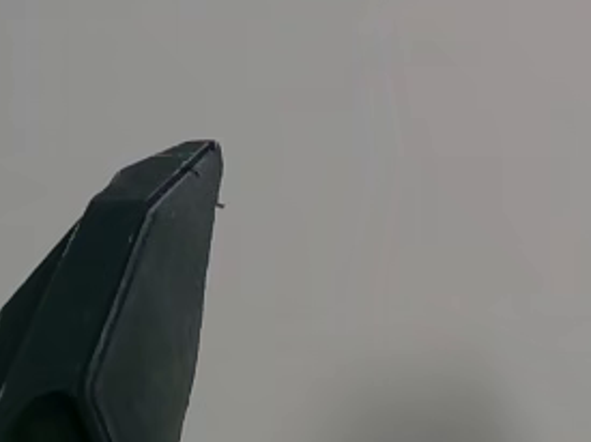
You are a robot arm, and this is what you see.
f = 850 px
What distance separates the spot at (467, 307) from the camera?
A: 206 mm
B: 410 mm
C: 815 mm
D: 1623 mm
A: 206 mm
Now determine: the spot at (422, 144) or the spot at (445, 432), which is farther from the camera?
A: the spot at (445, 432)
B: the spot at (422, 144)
B: the spot at (422, 144)
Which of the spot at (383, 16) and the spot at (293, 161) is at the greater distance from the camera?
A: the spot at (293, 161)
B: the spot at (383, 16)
B: the spot at (383, 16)
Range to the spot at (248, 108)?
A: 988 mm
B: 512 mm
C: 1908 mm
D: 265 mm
D: 265 mm
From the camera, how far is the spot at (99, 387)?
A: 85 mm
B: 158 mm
A: 85 mm
